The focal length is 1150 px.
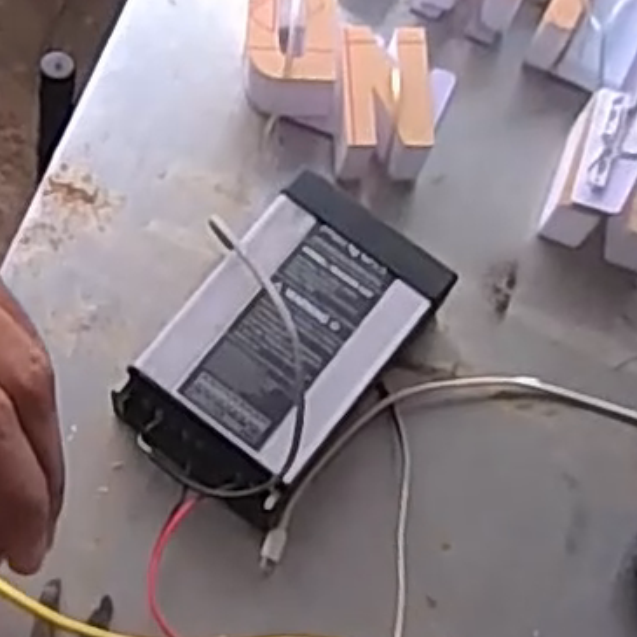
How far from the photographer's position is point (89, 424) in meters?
0.647

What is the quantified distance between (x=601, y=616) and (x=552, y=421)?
0.380ft

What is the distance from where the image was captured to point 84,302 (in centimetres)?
68.5

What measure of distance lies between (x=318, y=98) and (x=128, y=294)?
0.543 feet

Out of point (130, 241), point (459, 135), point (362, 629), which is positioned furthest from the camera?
point (459, 135)

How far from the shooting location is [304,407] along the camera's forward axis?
24.77 inches

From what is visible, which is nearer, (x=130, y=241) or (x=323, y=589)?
(x=323, y=589)

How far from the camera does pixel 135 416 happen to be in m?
0.630

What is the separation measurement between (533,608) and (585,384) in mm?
143

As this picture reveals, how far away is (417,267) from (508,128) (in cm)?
16.6

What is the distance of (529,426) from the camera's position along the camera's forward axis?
696mm

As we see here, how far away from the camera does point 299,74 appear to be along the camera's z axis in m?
0.711

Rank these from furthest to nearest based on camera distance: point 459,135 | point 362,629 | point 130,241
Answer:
point 459,135 → point 130,241 → point 362,629

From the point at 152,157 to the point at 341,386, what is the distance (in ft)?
0.657

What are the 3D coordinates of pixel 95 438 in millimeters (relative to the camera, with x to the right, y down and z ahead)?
(-127, 68, 644)

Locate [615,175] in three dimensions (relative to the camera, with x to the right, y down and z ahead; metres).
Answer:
(0.174, -0.084, 0.717)

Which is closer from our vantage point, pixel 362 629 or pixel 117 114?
pixel 362 629

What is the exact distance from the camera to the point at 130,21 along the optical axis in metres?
0.767

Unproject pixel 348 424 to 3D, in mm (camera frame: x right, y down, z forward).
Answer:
(17, 62, 675)

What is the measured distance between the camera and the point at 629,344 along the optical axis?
0.732 m

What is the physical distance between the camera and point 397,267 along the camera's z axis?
2.198 ft

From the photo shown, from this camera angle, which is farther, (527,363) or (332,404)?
(527,363)
